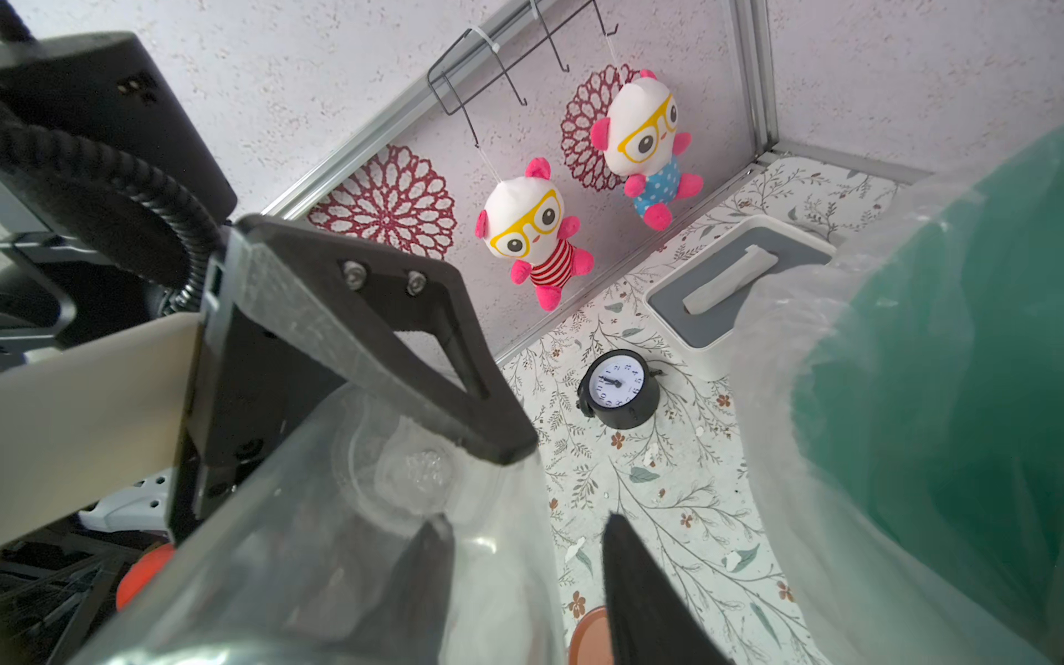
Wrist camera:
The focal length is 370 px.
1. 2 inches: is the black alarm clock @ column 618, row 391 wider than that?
yes
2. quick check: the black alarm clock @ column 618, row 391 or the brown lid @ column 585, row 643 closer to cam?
the brown lid
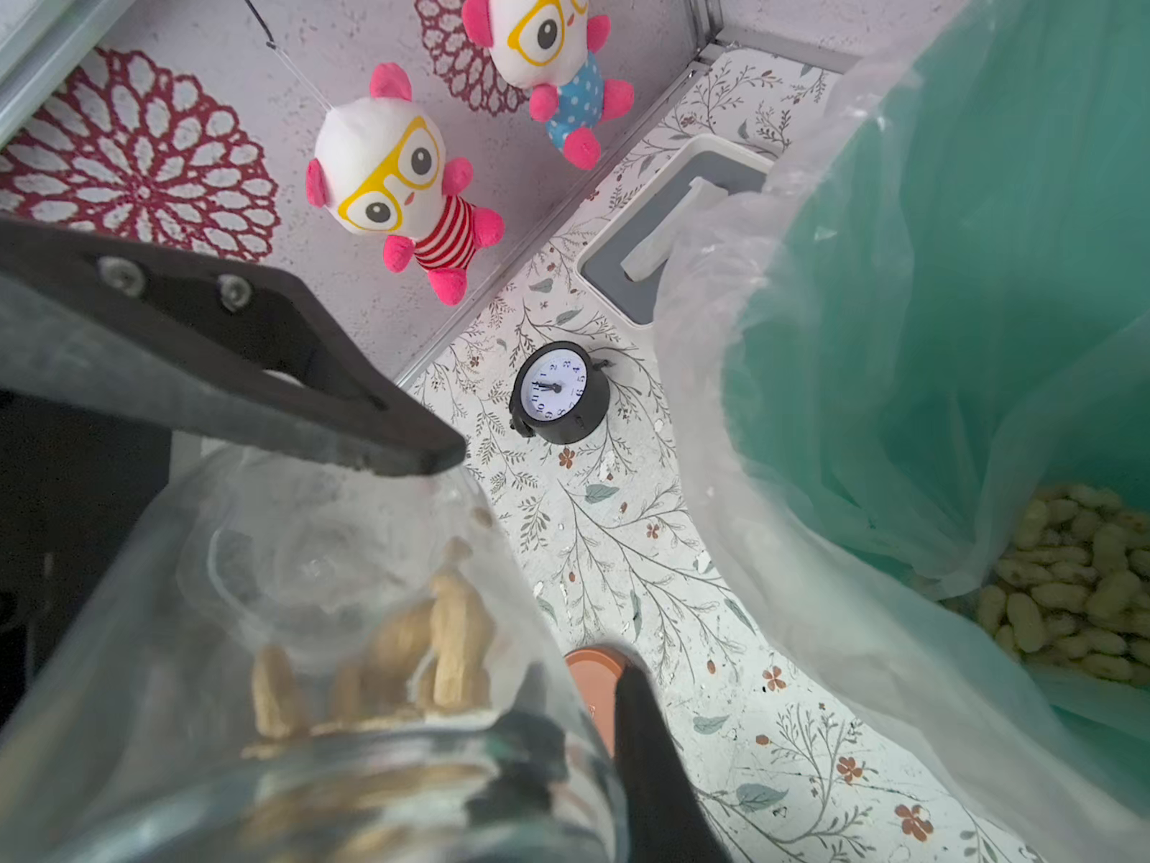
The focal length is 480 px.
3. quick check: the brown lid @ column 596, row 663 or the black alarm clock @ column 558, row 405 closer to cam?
the brown lid
